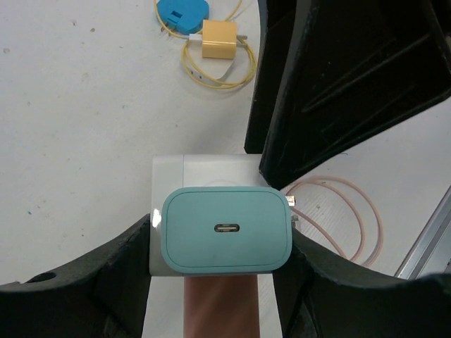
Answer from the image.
Can the hand, opened 8.9 cm, get around the yellow plug? Yes or no?
=> Yes
